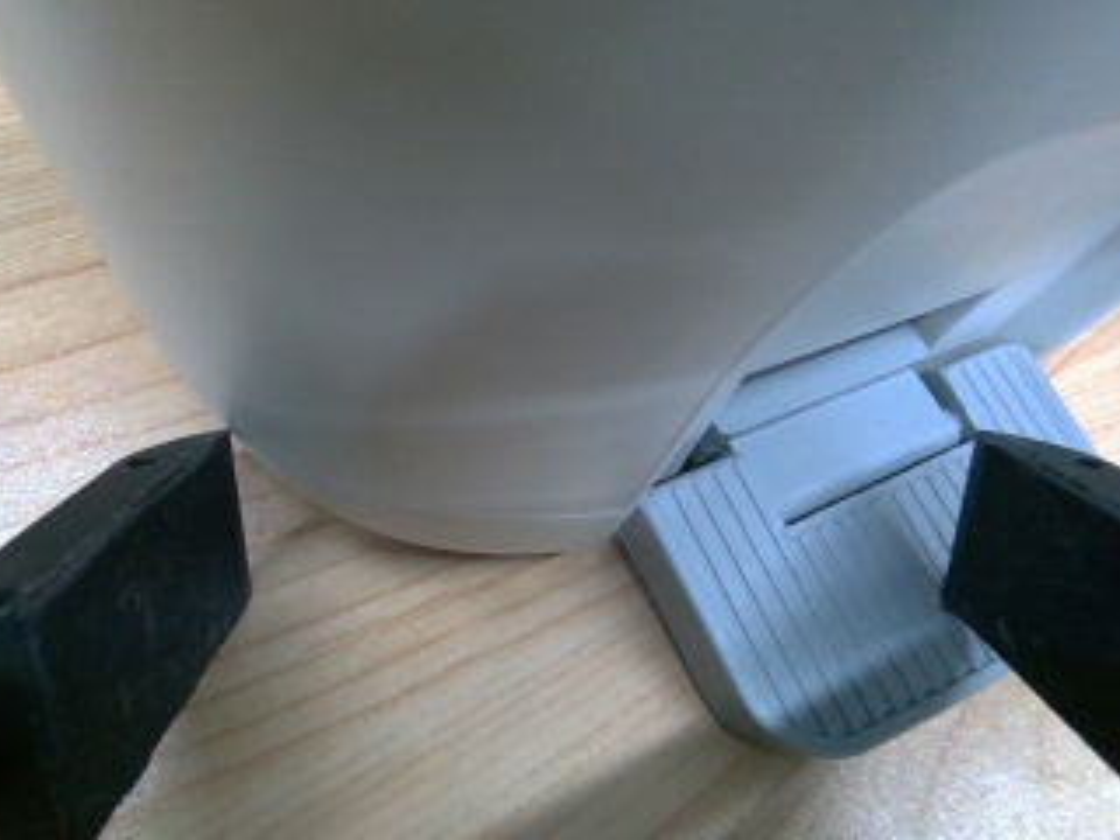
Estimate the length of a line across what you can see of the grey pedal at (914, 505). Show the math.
True size ≈ 6.2 cm
Edges: (674, 640), (1071, 419)
Size in the image = √((1071 − 674)² + (640 − 419)²) = 454 px
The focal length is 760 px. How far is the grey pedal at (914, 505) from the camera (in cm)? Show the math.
Distance = focal length × true size ÷ size in the image = 760 × 6.2 ÷ 454 = 10.4 cm
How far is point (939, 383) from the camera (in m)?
0.111
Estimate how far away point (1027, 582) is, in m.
0.077
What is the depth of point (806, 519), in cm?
10.0
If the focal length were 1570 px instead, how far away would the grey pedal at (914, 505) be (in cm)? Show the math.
Distance = focal length × true size ÷ size in the image = 1570 × 6.2 ÷ 454 = 21.4 cm
